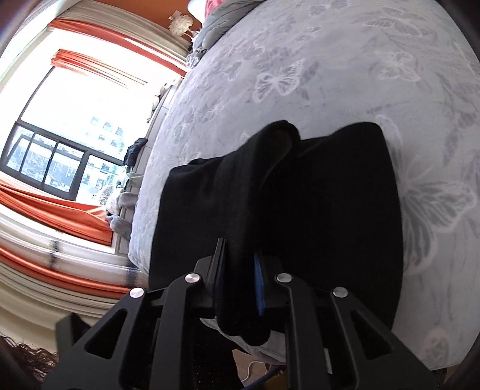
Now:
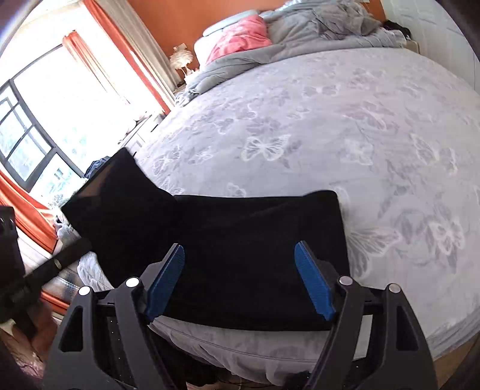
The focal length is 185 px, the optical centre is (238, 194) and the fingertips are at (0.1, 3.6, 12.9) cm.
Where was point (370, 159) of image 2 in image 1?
[415, 73]
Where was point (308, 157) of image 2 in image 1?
[331, 80]
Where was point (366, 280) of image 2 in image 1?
[427, 271]
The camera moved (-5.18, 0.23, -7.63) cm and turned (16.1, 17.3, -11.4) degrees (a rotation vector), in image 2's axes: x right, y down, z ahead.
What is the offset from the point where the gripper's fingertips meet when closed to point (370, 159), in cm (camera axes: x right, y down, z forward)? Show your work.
In image 1: (415, 73)
Lens distortion: too large to triangulate
Depth by eye ≈ 25.0 cm
Right of the camera ≈ 22.2 cm
Down from the camera ≈ -5.9 cm
Offset = (right, down, depth) - fingertips = (22.2, -5.9, 25.0) - (0.1, 3.6, 12.9) = (22.1, -9.5, 12.1) cm
Would closing now pinch that exact spot? no
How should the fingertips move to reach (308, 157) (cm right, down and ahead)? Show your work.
In image 1: (331, 80)
Lens distortion: too large to triangulate
Depth by eye ≈ 31.8 cm
Right of the camera ≈ 12.8 cm
Down from the camera ≈ -6.9 cm
Offset = (right, down, depth) - fingertips = (12.8, -6.9, 31.8) - (0.1, 3.6, 12.9) = (12.7, -10.5, 18.9) cm
Would closing now pinch that exact spot? no
